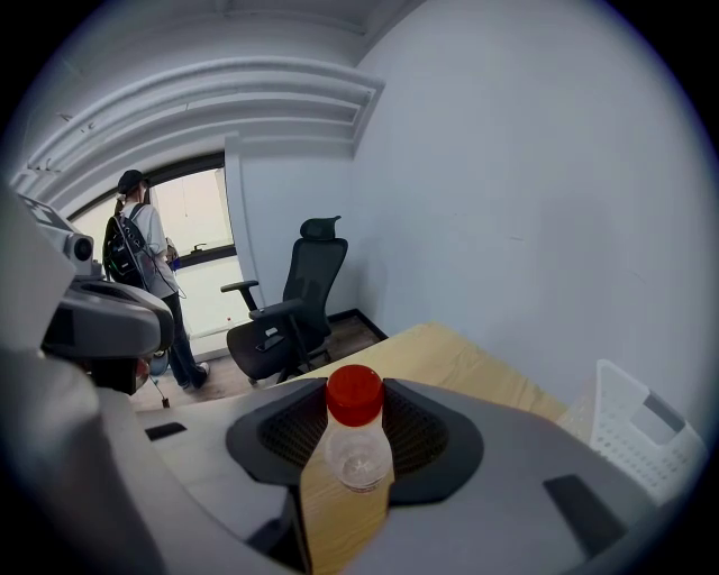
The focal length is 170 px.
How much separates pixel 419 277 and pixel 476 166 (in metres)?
0.641

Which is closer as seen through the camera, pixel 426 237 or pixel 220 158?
pixel 426 237

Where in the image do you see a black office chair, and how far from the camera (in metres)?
(287, 326), 0.766 metres

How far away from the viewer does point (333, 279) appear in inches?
39.26

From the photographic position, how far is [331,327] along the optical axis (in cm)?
180.6

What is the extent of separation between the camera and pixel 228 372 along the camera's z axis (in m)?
1.264

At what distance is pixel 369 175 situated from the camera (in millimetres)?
1151

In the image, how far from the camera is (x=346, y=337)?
1666mm

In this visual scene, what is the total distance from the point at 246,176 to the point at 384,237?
3.793 ft

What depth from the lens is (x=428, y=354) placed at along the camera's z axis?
39.8 centimetres

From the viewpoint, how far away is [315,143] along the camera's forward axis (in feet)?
3.642

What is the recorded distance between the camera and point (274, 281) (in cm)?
142.7

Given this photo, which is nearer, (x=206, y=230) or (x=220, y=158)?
(x=220, y=158)

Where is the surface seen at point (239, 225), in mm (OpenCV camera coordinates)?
(-903, -538, 1123)

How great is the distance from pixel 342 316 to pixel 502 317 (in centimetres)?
151.3

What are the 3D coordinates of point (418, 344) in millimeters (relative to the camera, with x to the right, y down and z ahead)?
(167, 134, 434)

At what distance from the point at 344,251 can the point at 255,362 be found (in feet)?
2.534

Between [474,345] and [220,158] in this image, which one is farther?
[220,158]
